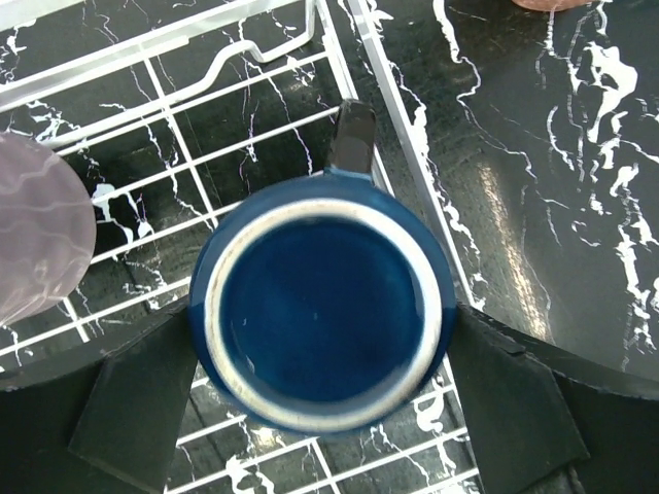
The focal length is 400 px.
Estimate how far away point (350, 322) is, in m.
0.122
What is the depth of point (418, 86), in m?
0.238
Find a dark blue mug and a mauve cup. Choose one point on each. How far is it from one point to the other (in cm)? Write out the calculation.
Dark blue mug: pixel (323, 295), depth ~ 12.1 cm
Mauve cup: pixel (46, 210), depth ~ 16.0 cm
Offset across the image ~ 11.6 cm
Depth offset = 16.0 - 12.1 = 3.9 cm
Distance = sqrt(offset across the image**2 + depth offset**2) = sqrt(11.6**2 + 3.9**2) = 12.2 cm
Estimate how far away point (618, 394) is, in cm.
6.1
